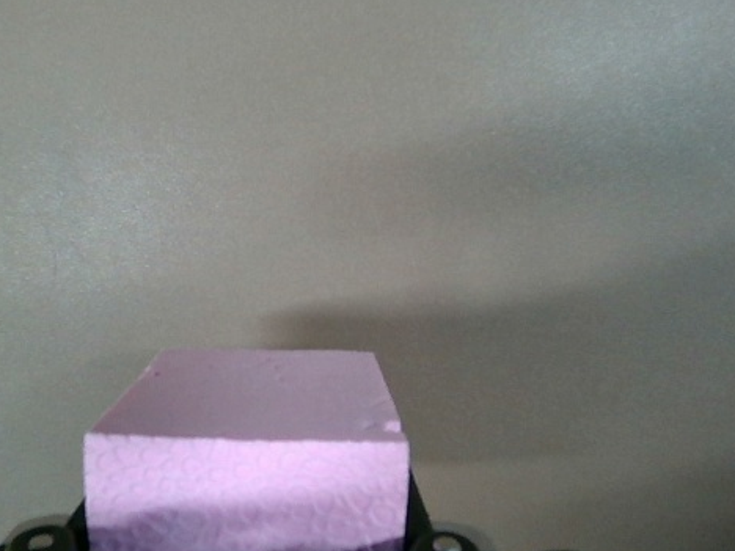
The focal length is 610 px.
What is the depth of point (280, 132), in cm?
21.6
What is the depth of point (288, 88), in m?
0.21
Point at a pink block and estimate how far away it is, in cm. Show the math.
Position in the image: (247, 471)
Opposite edges: (85, 496), (405, 496)
Size in pixels = 405 − 85 = 320 px
Real size ≈ 6.2 cm
Depth = focal length × real size ÷ size in pixels = 610 × 6.2 ÷ 320 = 11.8 cm
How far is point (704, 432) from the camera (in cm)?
21.8
